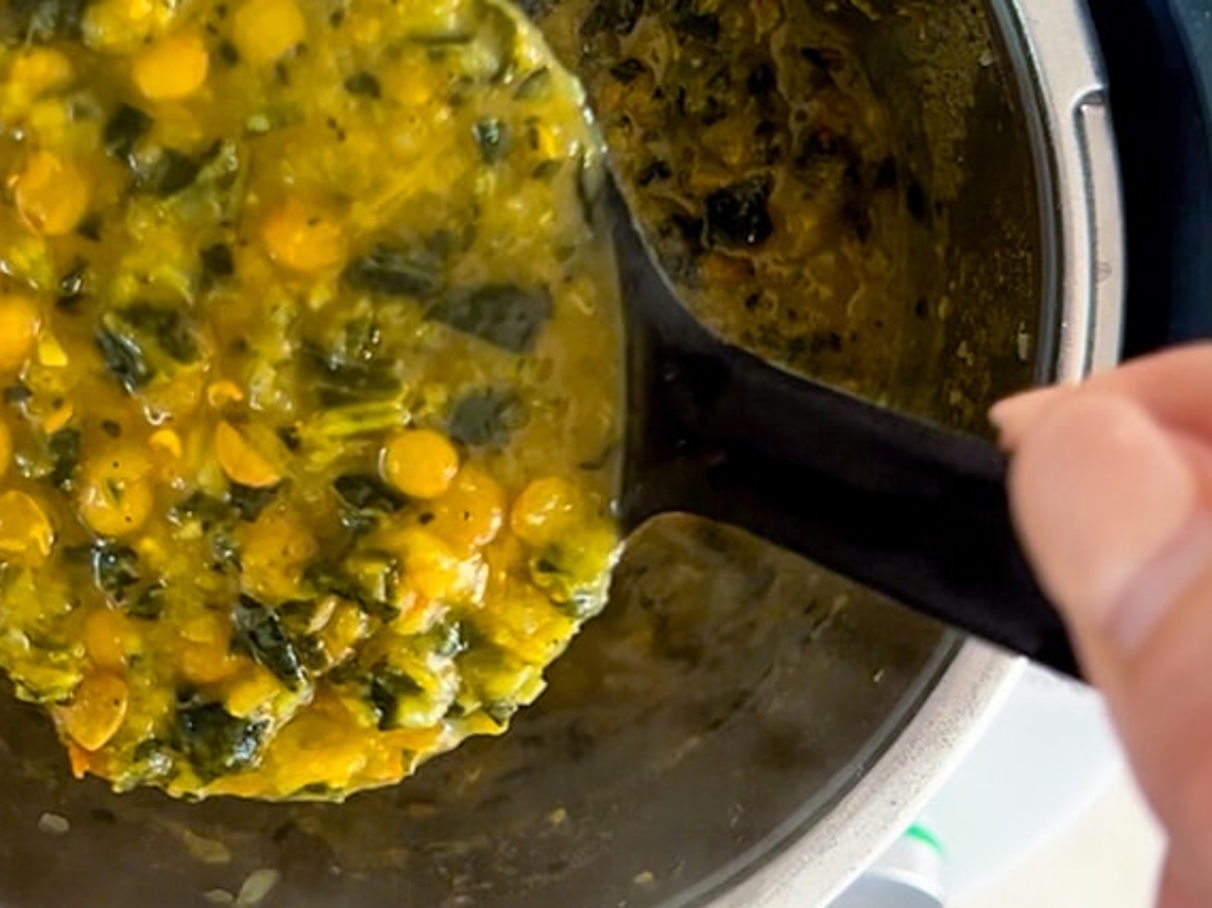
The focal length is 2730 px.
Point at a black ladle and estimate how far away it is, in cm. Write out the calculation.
Location: (821, 472)
Opposite edges: (601, 216), (1076, 655)
Span in pixels = sqrt((1076 - 601)^2 + (655 - 216)^2) = 647 px
Physical span: about 6.9 cm
Depth = focal length * physical span / span in pixels = 2730 * 6.9 / 647 = 29.1 cm
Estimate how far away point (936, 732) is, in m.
0.299
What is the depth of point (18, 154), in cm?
33.3
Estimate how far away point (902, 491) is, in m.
0.276
